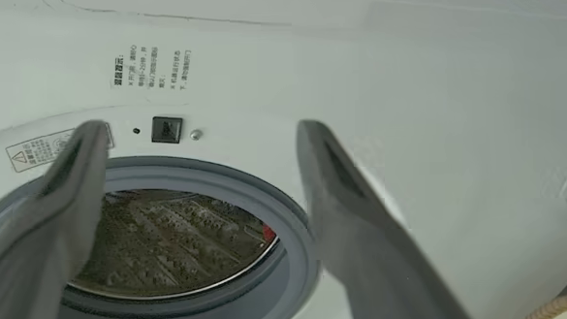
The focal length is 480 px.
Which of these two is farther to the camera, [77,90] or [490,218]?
[490,218]

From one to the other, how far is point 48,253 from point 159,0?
0.787 feet

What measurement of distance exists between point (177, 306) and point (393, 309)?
1.990 ft

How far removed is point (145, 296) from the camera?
0.65 m

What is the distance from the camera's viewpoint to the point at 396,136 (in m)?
0.37

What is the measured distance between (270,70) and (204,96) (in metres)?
0.05

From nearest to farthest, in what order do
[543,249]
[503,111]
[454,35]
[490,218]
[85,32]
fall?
[85,32] < [454,35] < [503,111] < [490,218] < [543,249]

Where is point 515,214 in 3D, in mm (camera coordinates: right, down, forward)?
(204, 47, 475)

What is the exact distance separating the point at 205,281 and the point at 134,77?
17.26 inches

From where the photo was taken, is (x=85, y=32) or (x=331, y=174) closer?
(x=331, y=174)

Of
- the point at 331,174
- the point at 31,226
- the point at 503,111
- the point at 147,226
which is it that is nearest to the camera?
the point at 31,226

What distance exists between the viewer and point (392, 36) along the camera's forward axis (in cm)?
31.8

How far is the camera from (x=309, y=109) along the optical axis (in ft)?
1.10

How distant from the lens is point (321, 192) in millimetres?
97

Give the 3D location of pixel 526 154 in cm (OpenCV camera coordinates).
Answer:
(19.2, -0.6, 42.1)

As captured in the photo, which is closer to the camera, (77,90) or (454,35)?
(77,90)

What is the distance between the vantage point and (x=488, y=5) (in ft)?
1.29

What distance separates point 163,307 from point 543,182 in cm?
45.1

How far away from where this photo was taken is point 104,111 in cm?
32.1

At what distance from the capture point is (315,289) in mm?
537

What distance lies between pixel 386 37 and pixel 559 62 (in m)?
0.14

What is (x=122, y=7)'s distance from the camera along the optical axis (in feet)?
0.87

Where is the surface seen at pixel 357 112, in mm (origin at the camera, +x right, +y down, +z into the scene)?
(51, -33, 349)
